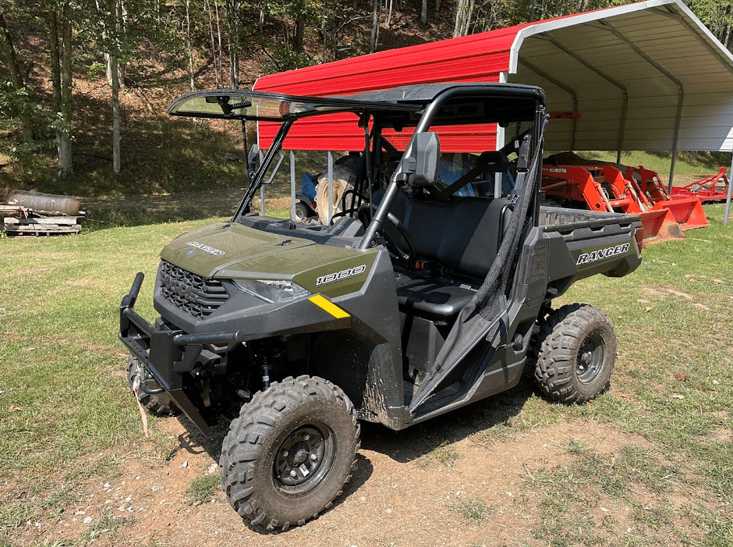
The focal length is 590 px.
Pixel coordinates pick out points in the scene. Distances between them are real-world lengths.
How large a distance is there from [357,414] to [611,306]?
14.7ft

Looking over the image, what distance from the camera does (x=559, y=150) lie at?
17016 millimetres

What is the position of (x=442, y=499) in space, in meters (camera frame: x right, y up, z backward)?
(0.42, -1.25, -3.26)

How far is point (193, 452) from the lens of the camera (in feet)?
12.2

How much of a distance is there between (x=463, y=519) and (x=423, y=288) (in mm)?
1504

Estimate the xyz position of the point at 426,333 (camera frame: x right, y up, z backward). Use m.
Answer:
(0.37, -0.37, -3.65)

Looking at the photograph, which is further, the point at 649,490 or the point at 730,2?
the point at 730,2

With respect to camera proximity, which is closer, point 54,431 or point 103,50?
point 54,431

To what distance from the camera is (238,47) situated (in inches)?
799

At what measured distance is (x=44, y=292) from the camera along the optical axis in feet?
23.6

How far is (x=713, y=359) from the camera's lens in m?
5.19

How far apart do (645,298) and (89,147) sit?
58.3 feet

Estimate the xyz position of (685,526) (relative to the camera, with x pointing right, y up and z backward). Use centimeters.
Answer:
(166, -131, -305)

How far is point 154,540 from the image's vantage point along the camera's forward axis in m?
2.92

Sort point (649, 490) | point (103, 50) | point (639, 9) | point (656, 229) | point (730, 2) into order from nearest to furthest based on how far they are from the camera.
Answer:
point (649, 490) < point (639, 9) < point (656, 229) < point (103, 50) < point (730, 2)

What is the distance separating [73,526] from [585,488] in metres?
2.79

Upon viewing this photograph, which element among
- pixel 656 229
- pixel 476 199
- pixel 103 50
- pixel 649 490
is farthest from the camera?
pixel 103 50

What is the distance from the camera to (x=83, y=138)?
1923 cm

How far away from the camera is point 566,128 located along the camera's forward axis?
16625 millimetres

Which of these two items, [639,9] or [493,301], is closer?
[493,301]

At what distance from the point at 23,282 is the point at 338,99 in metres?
6.32

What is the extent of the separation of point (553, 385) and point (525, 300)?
32.5 inches

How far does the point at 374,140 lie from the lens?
14.5ft
